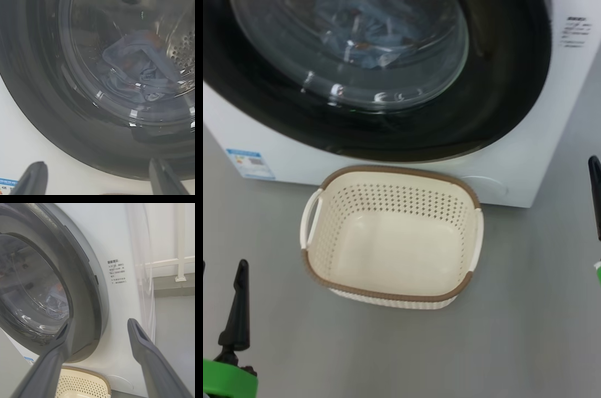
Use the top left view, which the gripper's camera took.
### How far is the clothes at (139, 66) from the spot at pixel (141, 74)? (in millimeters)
16 mm.

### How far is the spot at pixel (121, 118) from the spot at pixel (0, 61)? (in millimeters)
214 mm.

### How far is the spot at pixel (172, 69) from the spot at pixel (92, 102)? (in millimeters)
166 mm.

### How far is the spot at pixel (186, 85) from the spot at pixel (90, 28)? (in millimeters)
208 mm.

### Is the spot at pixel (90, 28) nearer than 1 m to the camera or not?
Yes.

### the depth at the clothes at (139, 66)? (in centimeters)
50.3 cm.

